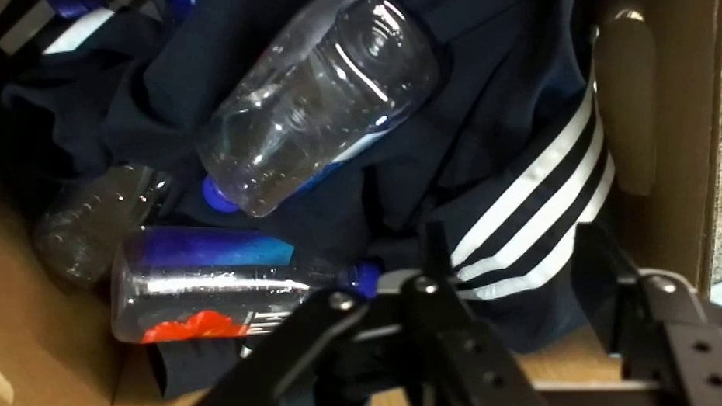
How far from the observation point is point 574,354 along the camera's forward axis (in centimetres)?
37.0

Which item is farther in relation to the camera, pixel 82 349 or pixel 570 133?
pixel 82 349

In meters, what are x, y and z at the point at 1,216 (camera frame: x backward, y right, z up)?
(-0.407, -0.240, -0.009)

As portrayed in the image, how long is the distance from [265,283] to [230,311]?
28 millimetres

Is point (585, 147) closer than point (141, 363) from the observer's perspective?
Yes

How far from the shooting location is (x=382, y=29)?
0.254 m

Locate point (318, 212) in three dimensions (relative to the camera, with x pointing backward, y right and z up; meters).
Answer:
(-0.336, -0.024, -0.005)

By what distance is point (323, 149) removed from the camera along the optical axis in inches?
11.46

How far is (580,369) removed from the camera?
1.183 feet

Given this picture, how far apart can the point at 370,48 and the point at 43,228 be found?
0.282 metres

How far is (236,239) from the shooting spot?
38.2 centimetres

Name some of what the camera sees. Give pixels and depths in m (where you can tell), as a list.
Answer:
- blue-and-red label [207, 249]: 0.376 m
- blue cap [220, 195]

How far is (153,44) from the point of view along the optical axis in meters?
0.323

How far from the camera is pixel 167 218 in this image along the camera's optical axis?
39.0 centimetres

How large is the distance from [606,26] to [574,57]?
45 mm

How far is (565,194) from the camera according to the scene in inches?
11.11

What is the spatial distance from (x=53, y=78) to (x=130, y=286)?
0.419 ft
